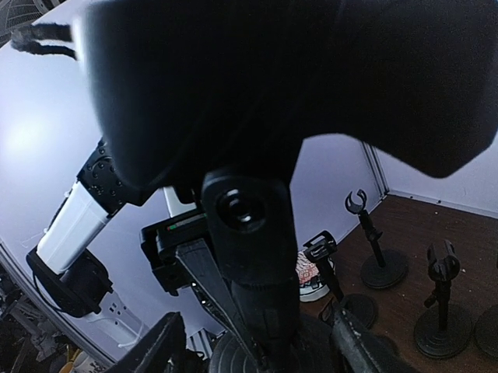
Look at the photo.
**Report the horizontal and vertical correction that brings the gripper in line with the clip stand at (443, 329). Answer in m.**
Right by 0.325 meters, down by 0.270 meters

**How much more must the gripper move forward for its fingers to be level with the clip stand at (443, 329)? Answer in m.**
0.133 meters

